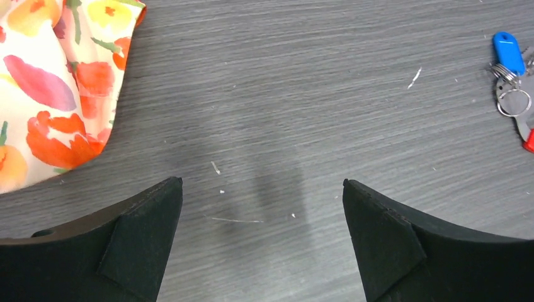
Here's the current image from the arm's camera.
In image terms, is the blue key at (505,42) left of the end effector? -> No
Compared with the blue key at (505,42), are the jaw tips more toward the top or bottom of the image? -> The jaw tips are closer to the bottom edge than the blue key at (505,42).
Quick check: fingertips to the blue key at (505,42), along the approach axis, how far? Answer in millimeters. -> That'd be 155 millimeters.
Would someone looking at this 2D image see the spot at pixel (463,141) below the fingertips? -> No.
